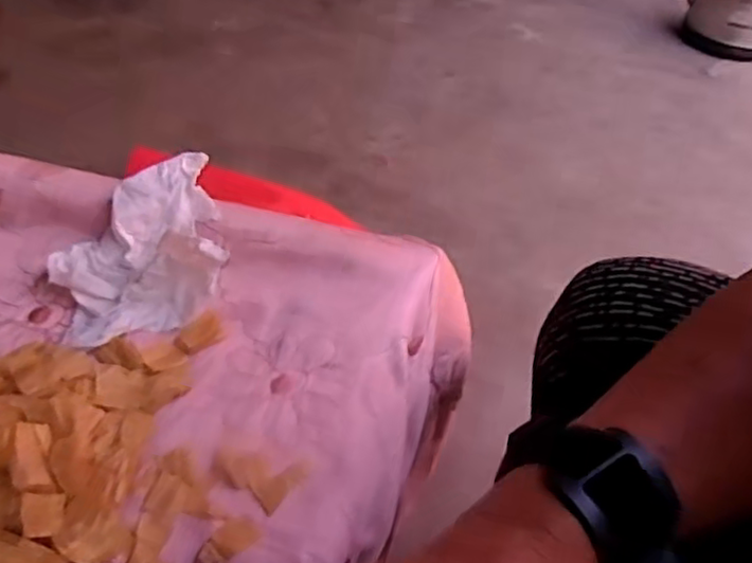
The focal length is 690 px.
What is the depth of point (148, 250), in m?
0.36
